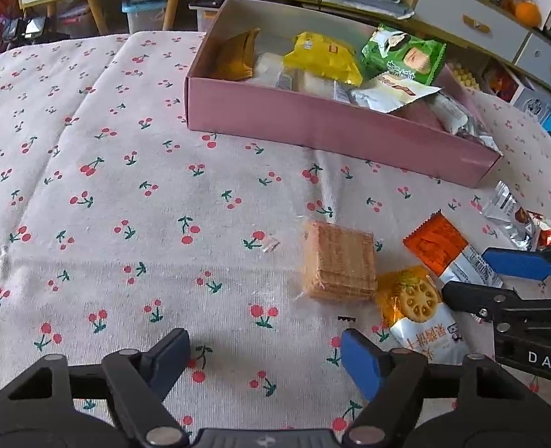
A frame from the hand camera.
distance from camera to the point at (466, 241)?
The point at (466, 241) lies at roughly 21.7 cm from the camera.

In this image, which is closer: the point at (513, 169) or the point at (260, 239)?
Depth-wise, of the point at (513, 169) and the point at (260, 239), the nearer is the point at (260, 239).

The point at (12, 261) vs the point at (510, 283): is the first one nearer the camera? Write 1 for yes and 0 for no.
1

